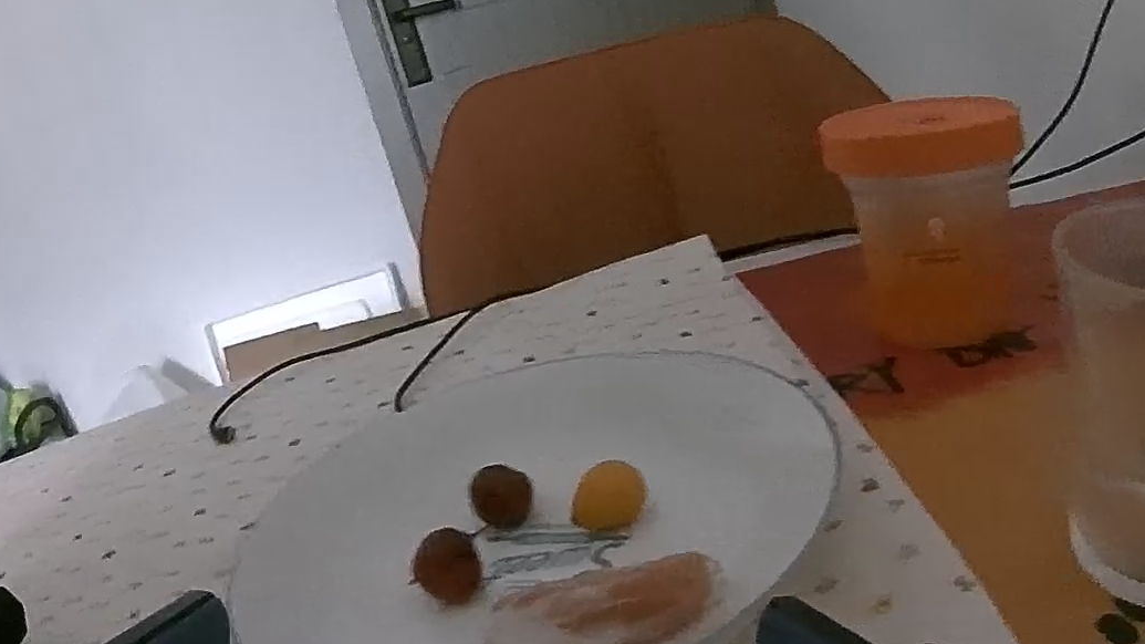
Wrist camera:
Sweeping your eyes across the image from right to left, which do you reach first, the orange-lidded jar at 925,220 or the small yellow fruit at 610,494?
the orange-lidded jar
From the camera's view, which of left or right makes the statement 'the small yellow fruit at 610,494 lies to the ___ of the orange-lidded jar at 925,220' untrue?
right
